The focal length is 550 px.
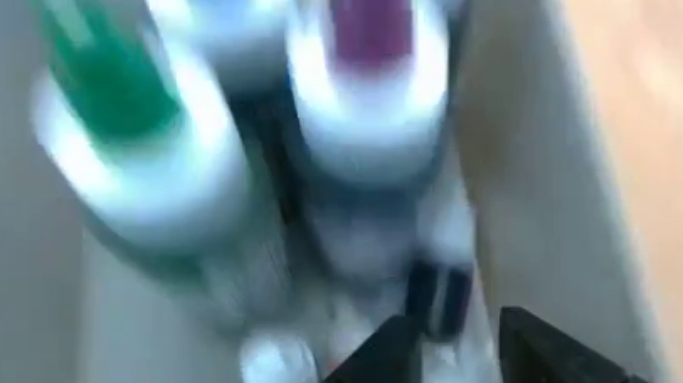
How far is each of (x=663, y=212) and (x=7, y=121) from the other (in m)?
0.212

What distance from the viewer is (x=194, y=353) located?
169mm

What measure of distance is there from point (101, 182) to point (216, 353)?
0.085 meters

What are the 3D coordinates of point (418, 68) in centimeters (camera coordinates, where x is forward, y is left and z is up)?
(11.3, -1.6, 2.5)

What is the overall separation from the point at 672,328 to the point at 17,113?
21.2 cm

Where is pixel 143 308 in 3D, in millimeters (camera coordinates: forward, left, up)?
(176, 61, -37)

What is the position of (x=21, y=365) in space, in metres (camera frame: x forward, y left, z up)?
(0.146, 0.081, -0.045)

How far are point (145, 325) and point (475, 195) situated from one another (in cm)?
11.4

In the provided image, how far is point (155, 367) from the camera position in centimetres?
16.7

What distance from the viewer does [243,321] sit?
16.7 cm

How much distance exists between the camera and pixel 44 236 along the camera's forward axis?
16.5 centimetres

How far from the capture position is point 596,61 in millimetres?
221

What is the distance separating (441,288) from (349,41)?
7.7 cm

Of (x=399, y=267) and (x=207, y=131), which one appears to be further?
(x=399, y=267)

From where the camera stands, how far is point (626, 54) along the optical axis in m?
0.222

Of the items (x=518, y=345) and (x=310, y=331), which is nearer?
(x=518, y=345)

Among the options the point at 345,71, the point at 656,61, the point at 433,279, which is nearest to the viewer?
the point at 345,71

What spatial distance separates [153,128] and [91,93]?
0.037ft

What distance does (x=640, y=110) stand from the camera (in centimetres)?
21.0

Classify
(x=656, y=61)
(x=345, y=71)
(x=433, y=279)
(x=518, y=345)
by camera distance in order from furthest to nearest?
(x=656, y=61)
(x=433, y=279)
(x=345, y=71)
(x=518, y=345)

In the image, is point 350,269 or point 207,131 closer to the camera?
point 207,131

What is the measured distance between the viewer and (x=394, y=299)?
6.47 inches

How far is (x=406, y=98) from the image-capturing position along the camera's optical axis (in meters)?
0.110
